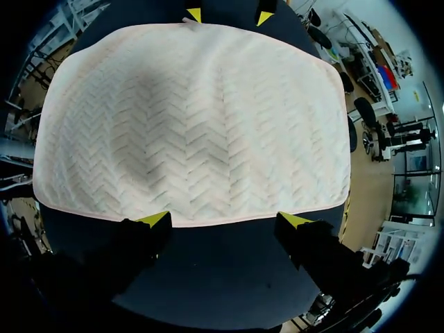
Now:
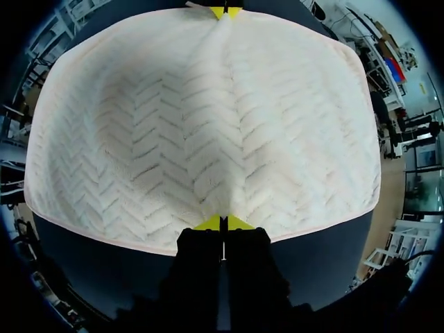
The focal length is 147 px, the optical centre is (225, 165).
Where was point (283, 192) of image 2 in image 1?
[257, 183]
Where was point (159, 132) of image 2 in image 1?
[169, 138]
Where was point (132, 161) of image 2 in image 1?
[148, 158]
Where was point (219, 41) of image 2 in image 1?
[215, 62]
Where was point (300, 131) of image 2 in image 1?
[272, 139]
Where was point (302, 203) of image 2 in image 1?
[271, 192]
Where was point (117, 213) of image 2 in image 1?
[134, 198]
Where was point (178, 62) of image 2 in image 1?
[182, 81]
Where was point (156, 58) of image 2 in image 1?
[163, 74]
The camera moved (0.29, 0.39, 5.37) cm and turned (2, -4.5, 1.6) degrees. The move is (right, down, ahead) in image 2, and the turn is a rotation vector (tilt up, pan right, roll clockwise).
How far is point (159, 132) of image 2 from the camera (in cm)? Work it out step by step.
Match in image 1: (169, 138)
Lens distortion: too large to triangulate
Estimated depth ~ 11.6 cm
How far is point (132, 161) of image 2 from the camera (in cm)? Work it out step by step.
Match in image 1: (148, 158)
Lens distortion: too large to triangulate
Estimated depth ~ 11.0 cm
